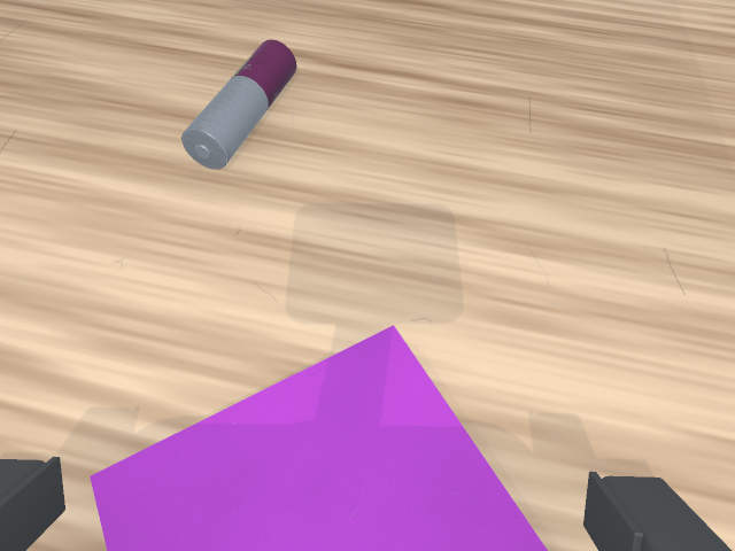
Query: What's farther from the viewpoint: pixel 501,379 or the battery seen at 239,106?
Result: battery seen at 239,106
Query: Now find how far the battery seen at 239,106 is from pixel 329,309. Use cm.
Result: 8.9
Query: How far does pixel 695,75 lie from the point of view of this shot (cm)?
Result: 23.4
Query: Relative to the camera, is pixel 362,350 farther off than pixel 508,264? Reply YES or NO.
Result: NO
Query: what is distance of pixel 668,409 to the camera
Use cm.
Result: 13.5
